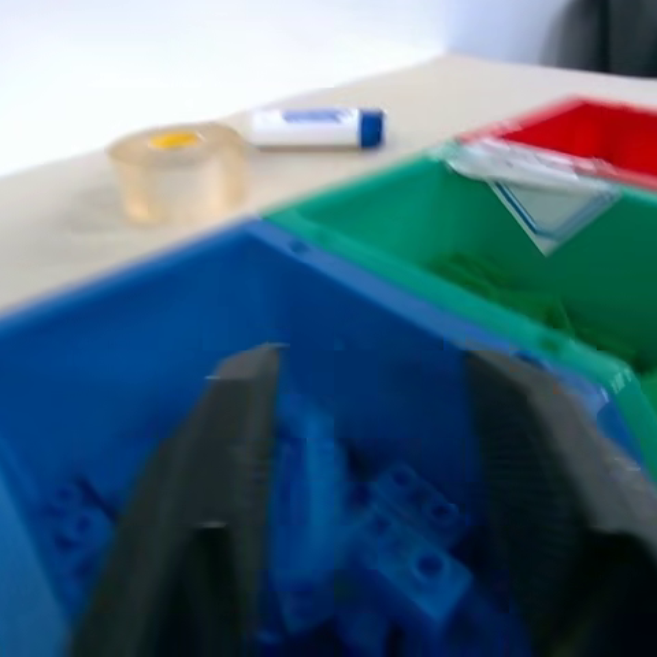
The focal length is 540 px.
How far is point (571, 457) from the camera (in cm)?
6.5
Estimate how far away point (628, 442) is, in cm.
12.1
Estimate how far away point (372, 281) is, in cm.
16.8
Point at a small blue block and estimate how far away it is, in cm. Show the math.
Pixel: (405, 492)
Edges: (382, 473), (461, 538)
Size in the image = √((461 - 382)² + (538 - 473)²) = 102 px
Actual size ≈ 3.1 cm
Distance from the camera = focal length · actual size / size in the image = 540 · 3.1 / 102 = 16.4 cm
